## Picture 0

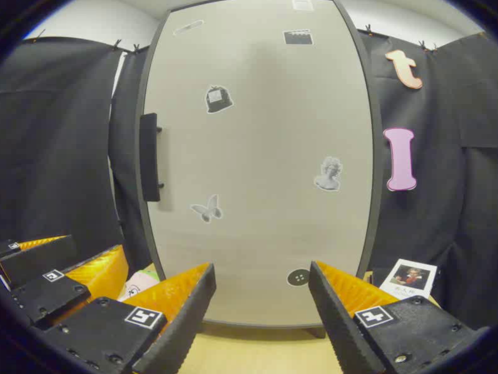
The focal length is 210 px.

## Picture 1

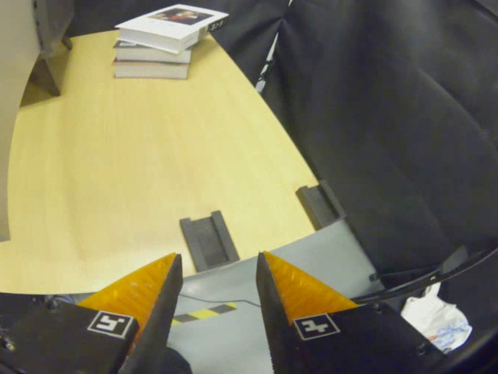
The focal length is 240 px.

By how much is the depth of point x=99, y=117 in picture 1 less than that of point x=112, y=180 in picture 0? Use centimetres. 51.6 cm
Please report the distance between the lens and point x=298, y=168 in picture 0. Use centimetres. 25.5 cm
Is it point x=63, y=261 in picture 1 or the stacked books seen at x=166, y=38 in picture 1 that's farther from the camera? The stacked books seen at x=166, y=38 in picture 1
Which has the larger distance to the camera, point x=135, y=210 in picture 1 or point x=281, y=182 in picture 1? Point x=281, y=182 in picture 1
